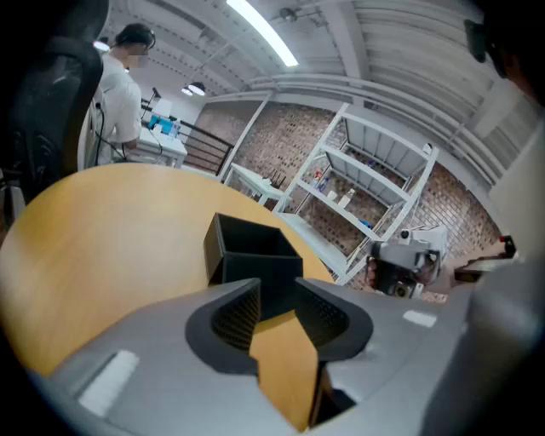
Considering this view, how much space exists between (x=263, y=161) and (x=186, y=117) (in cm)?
481.8

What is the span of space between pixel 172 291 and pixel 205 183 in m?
0.568

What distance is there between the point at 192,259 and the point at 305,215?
1641 millimetres

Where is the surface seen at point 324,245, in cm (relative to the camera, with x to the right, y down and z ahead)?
(52.0, 30.2, 127.7)

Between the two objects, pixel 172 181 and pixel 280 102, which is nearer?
pixel 172 181

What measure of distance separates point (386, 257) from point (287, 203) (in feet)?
5.785

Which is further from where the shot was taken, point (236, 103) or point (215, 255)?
point (236, 103)

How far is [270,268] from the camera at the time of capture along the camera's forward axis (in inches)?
9.10

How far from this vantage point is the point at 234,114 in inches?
122.55

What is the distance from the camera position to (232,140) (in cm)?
297.8

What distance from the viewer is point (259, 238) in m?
0.361

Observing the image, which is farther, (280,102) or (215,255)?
(280,102)

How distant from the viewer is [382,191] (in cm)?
103.8

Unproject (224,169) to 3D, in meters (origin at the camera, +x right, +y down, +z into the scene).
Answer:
(-1.149, -1.105, 2.748)

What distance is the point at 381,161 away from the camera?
1221mm

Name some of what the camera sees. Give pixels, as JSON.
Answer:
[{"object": "box", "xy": [251, 256]}]

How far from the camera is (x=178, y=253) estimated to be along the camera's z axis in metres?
0.224

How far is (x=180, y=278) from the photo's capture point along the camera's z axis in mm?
188
